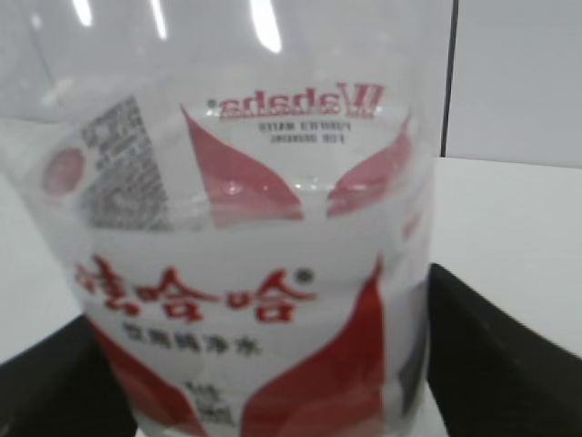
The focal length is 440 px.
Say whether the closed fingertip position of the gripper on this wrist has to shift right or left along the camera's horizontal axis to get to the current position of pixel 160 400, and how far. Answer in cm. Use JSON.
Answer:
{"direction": "left", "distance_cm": 2.1}

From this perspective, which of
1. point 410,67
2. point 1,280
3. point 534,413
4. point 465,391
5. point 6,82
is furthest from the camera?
point 6,82

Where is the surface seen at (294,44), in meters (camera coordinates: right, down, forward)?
(0.001, -0.122, 0.345)

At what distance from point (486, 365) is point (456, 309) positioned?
0.046 feet

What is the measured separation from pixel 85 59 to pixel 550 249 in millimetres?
414

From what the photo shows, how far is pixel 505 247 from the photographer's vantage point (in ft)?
0.845

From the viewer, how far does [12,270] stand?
284 mm

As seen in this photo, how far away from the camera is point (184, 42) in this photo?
37.8 centimetres

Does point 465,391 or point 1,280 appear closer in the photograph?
point 465,391

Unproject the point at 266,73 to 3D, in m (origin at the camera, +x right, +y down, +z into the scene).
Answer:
(-0.021, -0.106, 0.368)

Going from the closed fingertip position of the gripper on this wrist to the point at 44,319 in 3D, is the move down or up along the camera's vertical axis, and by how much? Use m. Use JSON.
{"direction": "down", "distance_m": 0.038}

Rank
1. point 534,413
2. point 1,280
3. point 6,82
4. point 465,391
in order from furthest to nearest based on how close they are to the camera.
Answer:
point 6,82 → point 1,280 → point 465,391 → point 534,413

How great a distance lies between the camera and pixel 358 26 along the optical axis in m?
0.320

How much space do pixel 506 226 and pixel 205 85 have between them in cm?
26.5

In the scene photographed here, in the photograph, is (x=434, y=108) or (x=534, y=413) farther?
(x=434, y=108)

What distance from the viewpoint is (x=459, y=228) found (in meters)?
0.277

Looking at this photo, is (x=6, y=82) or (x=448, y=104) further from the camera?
(x=6, y=82)

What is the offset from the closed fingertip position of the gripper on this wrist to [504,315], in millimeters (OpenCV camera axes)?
(44, -2, -30)

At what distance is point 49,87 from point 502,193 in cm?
43.7

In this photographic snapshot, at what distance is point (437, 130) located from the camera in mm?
346

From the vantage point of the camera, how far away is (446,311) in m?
0.099

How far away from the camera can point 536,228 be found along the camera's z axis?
0.884 feet

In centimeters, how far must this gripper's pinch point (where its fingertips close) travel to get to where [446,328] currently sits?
4.1

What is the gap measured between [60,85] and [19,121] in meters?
0.086

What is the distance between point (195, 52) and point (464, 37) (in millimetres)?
213

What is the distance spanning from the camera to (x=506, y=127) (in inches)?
12.89

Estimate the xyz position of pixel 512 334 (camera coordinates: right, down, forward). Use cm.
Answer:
(4.1, 2.5, 8.4)
